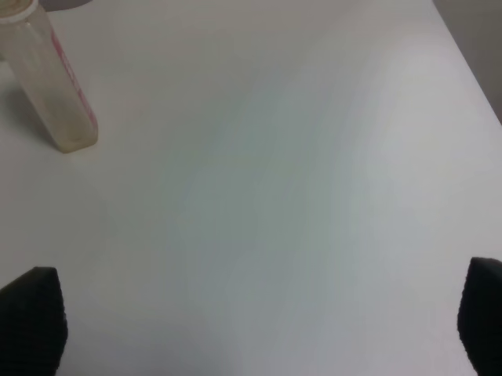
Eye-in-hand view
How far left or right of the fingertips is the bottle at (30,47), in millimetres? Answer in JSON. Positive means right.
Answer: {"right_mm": -164}
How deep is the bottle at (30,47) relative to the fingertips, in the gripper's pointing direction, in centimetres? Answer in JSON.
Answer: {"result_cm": 26.4}
